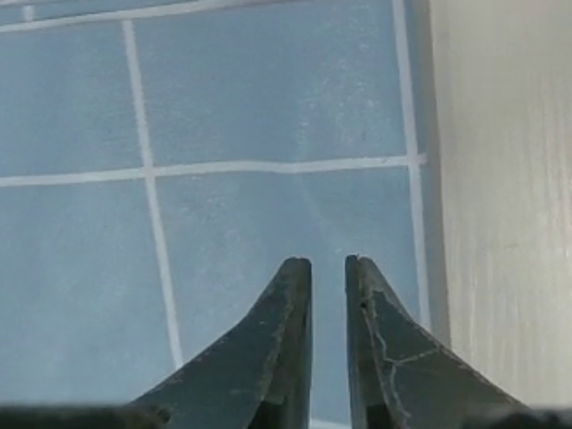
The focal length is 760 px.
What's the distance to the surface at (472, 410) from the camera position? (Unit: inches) 3.1
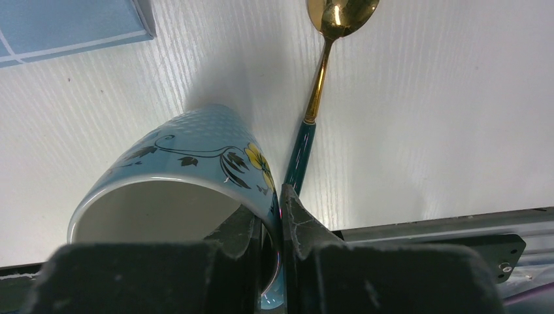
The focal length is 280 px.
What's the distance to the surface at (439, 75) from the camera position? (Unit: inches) 7.4
